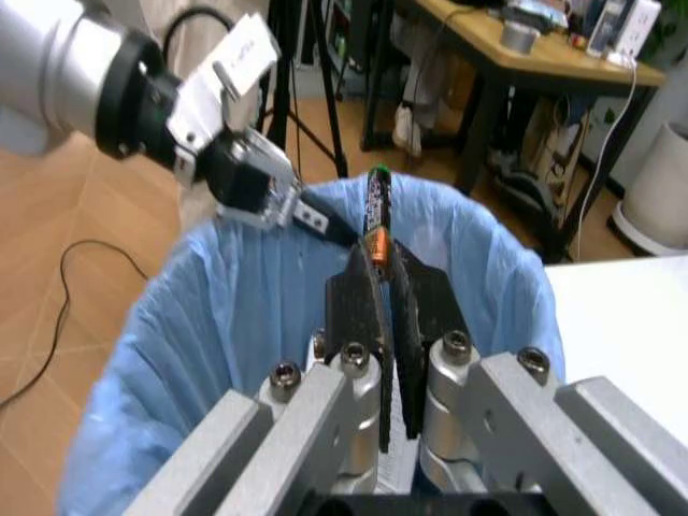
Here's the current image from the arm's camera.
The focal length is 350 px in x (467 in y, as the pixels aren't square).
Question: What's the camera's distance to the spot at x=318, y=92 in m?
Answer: ~2.5 metres

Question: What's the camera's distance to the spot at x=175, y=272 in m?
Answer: ~0.2 metres

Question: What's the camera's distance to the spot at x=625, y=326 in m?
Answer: ~0.3 metres

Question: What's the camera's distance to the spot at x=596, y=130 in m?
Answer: ~2.4 metres

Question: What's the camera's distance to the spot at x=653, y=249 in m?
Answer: ~1.8 metres

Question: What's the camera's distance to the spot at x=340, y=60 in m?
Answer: ~2.6 metres

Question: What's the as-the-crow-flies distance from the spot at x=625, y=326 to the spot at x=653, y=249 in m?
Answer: ~2.0 metres

